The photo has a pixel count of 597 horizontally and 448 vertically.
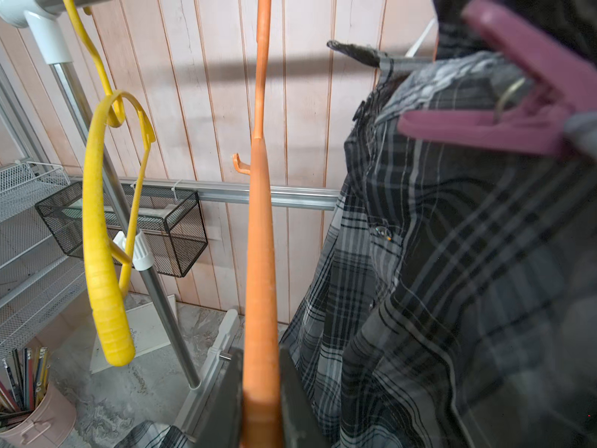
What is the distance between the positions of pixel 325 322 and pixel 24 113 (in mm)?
793

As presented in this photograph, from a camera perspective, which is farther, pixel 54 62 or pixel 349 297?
pixel 349 297

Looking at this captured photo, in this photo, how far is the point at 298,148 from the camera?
1.552 ft

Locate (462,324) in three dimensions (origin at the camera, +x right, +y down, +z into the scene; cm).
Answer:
(7.9, 4.6, 13.8)

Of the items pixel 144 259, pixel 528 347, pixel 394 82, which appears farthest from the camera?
pixel 144 259

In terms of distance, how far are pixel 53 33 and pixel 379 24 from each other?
0.382m

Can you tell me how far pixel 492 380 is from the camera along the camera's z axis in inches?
4.59

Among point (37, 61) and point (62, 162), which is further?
point (62, 162)

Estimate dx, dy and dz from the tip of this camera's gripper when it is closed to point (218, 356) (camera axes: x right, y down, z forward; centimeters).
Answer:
(-18.1, 24.7, 48.8)

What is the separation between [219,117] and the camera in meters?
0.476

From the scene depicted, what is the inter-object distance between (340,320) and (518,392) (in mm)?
249

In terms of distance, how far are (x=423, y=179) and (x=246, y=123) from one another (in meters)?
0.405

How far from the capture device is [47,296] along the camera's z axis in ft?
1.763

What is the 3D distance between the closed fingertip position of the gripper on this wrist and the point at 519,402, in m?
0.094

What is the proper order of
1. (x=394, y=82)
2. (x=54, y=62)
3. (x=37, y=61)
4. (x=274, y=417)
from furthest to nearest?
(x=37, y=61), (x=54, y=62), (x=394, y=82), (x=274, y=417)

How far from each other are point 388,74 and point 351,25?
27.5 centimetres

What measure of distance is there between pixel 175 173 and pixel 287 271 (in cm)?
35.1

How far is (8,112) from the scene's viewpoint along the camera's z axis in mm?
479

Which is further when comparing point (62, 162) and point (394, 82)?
point (62, 162)

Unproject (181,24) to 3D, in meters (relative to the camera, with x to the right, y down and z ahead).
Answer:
(-0.202, -0.321, 0.403)

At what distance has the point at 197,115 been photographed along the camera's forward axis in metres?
0.480

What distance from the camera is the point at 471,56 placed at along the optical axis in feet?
0.360

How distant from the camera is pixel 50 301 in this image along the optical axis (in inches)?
20.90

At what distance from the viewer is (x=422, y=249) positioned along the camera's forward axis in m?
0.160

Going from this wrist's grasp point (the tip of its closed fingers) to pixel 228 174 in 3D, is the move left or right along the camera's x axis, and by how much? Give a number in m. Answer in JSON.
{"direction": "left", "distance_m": 0.144}

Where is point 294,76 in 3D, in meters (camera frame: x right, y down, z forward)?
(-0.010, -0.228, 0.415)

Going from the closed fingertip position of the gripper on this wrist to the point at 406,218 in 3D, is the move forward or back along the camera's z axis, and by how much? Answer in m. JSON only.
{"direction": "forward", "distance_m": 0.075}
